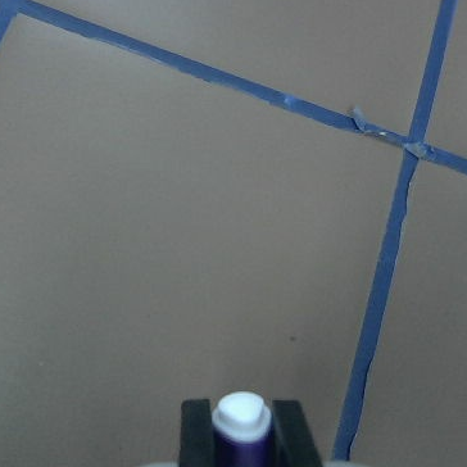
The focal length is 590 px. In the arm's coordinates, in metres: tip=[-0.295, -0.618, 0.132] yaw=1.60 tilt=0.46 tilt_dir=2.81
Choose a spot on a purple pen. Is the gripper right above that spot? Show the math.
Purple pen: pixel (240, 417)
Going straight down, the gripper lands at: (240, 437)
Gap right in the image ≈ -0.005 m
Gap up in the image ≈ 0.005 m
Image right, in the arm's axes = (cos(yaw), sin(yaw)) = (cos(1.60), sin(1.60)) = (-0.029, 1.000)
Image up, in the arm's axes = (-sin(yaw), cos(yaw)) = (-1.000, -0.029)
Move = gap right × image right + gap up × image up = -0.005 × (-0.029, 1.000) + 0.005 × (-1.000, -0.029) = (-0.005, -0.005) m
Target = tip + move = (-0.295, -0.618) + (-0.005, -0.005) = (-0.300, -0.623) m
Length of the move = √((-0.005)² + (-0.005)²) = 0.007 m
Lined up (within 0.02 m)? 0.007 < 0.02, so yes
